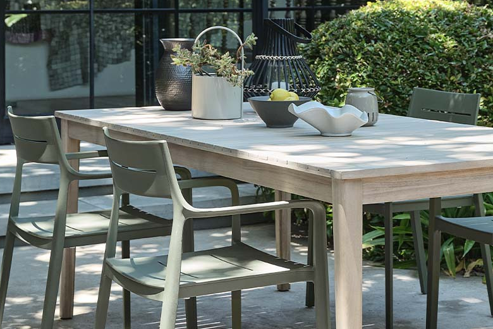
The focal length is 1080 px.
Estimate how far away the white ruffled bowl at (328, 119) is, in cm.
345.1
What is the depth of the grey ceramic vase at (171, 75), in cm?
435.2
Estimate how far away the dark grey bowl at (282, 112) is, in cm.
371.1
